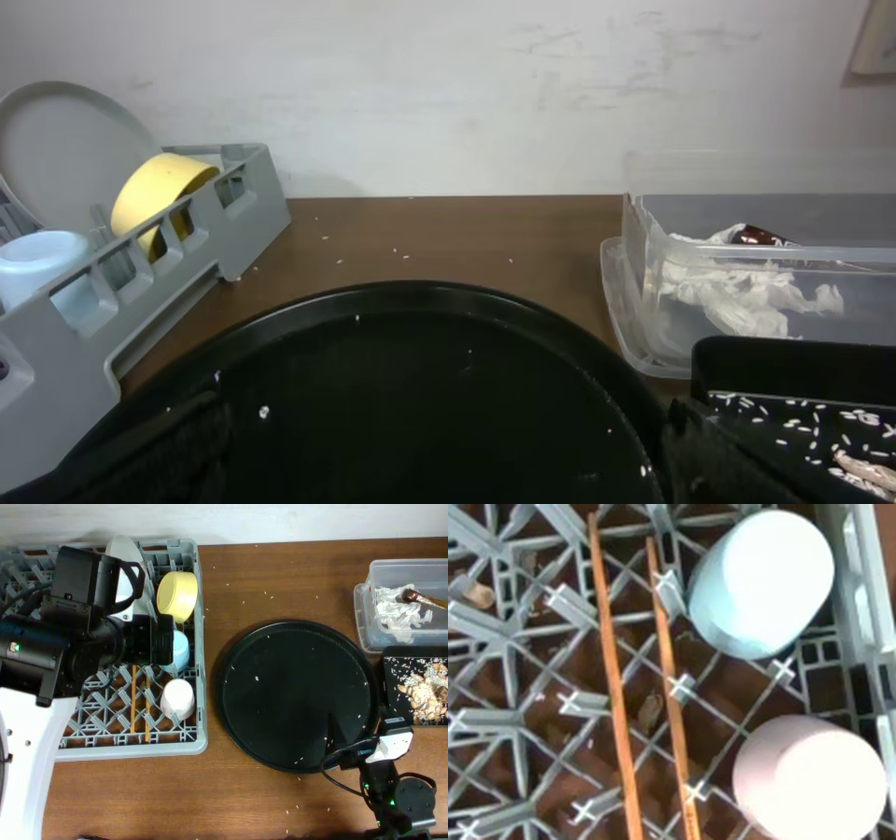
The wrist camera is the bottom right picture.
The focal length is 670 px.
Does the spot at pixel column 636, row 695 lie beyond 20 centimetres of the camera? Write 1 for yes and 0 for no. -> 1
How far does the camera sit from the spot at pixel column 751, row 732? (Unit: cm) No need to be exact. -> Roughly 42 centimetres.
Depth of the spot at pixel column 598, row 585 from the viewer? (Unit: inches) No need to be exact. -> About 17 inches from the camera.
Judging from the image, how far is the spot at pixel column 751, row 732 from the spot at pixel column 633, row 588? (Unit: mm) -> 116 millimetres or so.
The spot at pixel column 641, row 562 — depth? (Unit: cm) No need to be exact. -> It's about 43 centimetres away.
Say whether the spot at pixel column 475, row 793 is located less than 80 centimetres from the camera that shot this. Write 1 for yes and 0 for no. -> 1
